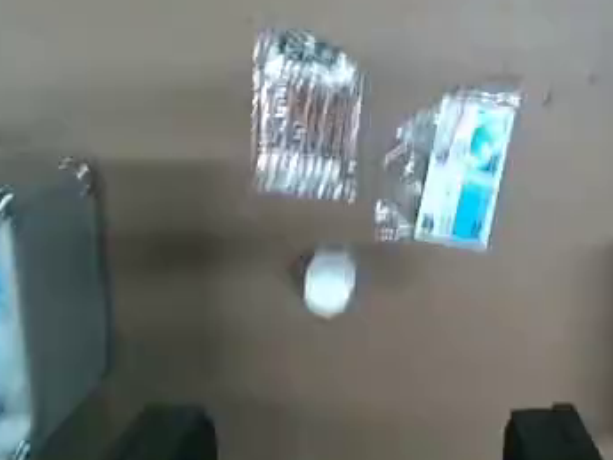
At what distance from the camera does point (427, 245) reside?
1.620 feet

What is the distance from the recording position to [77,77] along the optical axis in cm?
49.6

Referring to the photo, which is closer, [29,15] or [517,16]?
[517,16]

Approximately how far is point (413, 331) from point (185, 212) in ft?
0.614

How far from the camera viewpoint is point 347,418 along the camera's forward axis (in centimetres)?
53.5

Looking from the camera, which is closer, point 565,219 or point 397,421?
point 565,219

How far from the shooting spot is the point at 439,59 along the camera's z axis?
460 mm

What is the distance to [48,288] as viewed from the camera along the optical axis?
1.436ft

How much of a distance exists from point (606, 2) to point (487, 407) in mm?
309

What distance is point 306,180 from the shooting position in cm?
49.3

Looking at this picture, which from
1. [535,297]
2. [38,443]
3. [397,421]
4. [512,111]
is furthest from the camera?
[397,421]

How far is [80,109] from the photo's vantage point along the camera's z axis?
501mm

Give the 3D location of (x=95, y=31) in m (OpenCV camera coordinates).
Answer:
(-0.142, -0.136, 0.486)

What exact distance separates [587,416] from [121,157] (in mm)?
397

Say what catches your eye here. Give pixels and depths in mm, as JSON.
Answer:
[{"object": "small white medicine bottle", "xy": [327, 281], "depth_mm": 447}, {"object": "blue-and-white glove packet", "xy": [464, 167], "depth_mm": 476}]

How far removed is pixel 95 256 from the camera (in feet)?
1.664

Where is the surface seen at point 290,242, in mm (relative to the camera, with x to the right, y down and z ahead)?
(-10, 9, 506)

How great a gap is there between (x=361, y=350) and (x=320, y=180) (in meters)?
0.133
